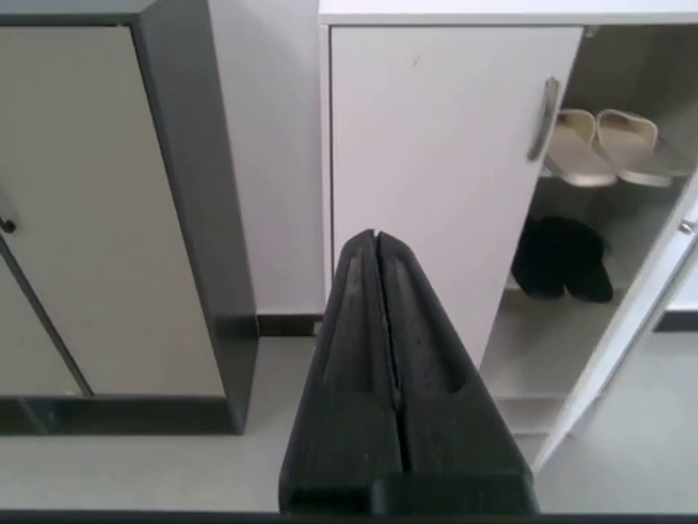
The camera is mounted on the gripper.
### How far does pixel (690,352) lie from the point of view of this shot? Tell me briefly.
That's 1110 millimetres.

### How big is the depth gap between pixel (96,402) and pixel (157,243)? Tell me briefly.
Something like 307 millimetres.

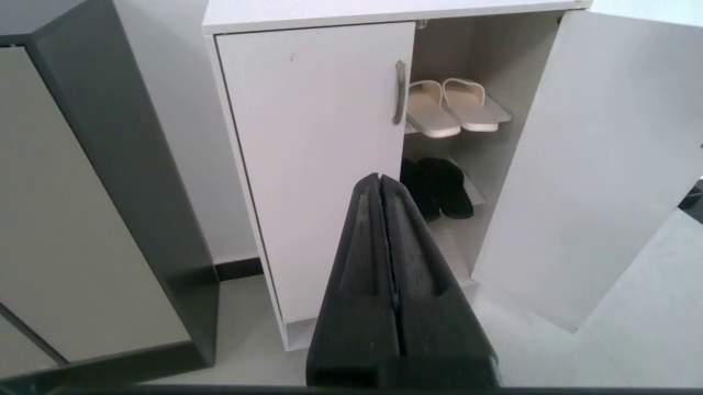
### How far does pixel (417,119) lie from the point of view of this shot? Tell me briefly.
That's 625 millimetres.

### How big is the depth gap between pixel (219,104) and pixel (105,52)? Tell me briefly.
Something like 200 millimetres.

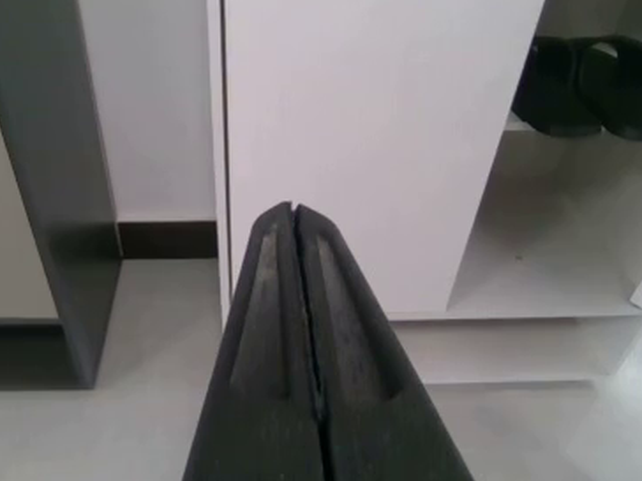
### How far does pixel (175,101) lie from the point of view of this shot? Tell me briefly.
That's 756 millimetres.

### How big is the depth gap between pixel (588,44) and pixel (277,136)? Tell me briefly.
Something like 181 millimetres.

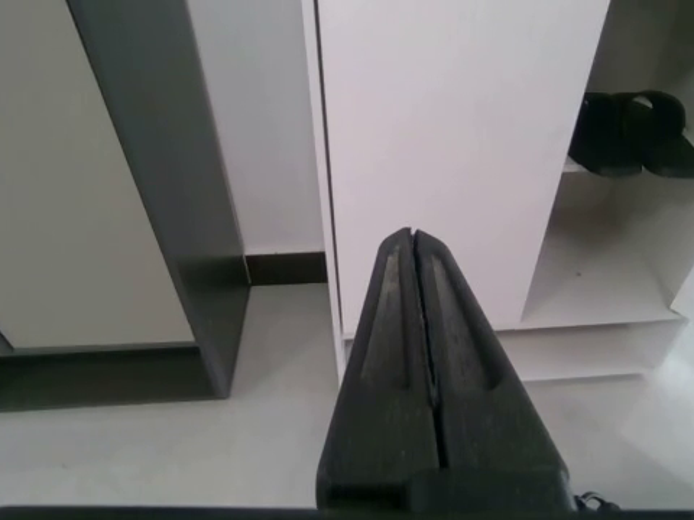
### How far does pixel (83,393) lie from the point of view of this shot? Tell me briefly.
That's 728 millimetres.

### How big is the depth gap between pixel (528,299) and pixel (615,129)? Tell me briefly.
Something like 101 millimetres.

